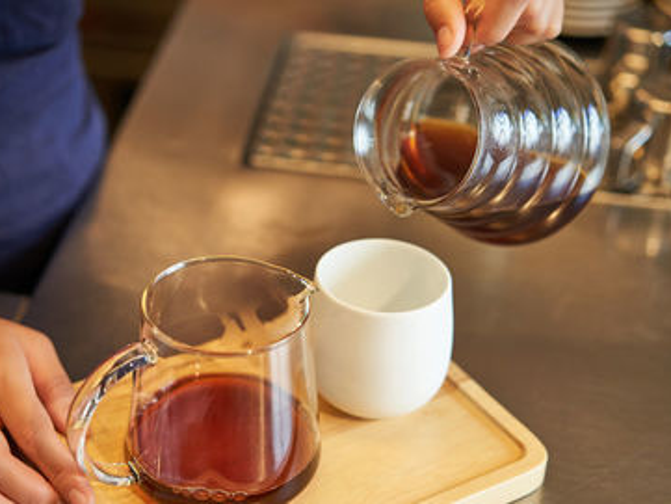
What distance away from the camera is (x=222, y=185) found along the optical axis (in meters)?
1.14

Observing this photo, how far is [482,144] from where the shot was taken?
742 mm

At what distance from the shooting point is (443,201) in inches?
30.0

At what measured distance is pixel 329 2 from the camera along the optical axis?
149 cm

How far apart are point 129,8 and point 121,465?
1.65 meters

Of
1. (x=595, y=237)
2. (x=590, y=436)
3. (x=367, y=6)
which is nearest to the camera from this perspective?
(x=590, y=436)

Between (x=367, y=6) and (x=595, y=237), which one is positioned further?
(x=367, y=6)

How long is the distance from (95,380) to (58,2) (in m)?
0.56

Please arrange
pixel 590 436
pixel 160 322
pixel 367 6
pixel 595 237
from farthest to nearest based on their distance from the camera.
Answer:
1. pixel 367 6
2. pixel 595 237
3. pixel 590 436
4. pixel 160 322

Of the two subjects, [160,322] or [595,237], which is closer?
[160,322]

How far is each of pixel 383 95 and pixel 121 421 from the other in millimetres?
310

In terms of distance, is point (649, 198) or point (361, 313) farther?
point (649, 198)

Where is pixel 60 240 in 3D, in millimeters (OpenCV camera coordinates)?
(-277, -11, 1110)

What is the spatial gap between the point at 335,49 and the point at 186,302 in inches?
27.6

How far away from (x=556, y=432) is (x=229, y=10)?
0.81 meters

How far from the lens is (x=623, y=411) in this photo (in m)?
0.88

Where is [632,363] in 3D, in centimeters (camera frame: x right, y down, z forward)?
(25, 9, 94)

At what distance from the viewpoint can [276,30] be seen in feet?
4.63

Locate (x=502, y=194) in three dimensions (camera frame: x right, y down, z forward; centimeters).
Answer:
(12, -4, 79)

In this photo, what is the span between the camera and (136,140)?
1.21 metres

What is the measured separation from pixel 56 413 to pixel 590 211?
0.60 metres

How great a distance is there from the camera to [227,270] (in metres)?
0.75

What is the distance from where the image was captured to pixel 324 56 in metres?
1.36
